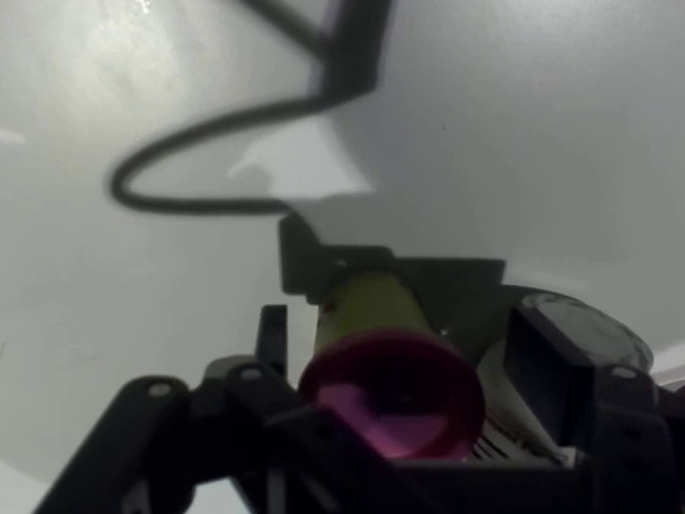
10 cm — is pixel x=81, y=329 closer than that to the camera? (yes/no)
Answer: No.
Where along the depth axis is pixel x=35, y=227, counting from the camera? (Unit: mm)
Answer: Its depth is about 182 mm.
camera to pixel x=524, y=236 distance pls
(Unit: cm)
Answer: I'd estimate 19.0 cm.
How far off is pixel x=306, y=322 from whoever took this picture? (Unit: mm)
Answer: 201 mm or so.
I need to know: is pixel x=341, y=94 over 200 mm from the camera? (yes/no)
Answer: No.
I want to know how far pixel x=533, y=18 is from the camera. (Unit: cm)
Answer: It's 16.2 cm away.
